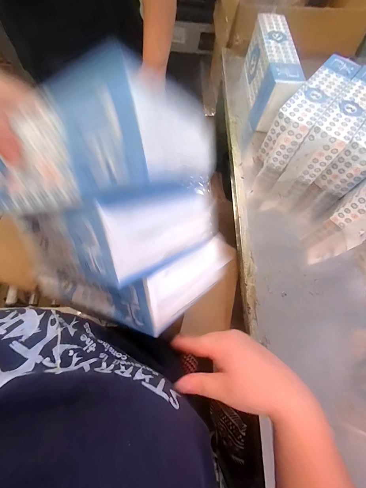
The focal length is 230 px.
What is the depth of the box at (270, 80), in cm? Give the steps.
Edges: (258, 14), (269, 128)
Physical span ≈ 35.8 cm
Span in the image = √((269 − 258)² + (128 − 14)²) = 115 px
Depth = focal length × physical span / span in the image = 230 × 35.8 / 115 = 71.6 cm
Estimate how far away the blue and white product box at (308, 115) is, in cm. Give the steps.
Edges: (358, 64), (262, 167)
Physical span ≈ 40.4 cm
Span in the image = √((358 − 262)² + (167 − 64)²) = 141 px
Depth = focal length × physical span / span in the image = 230 × 40.4 / 141 = 65.9 cm
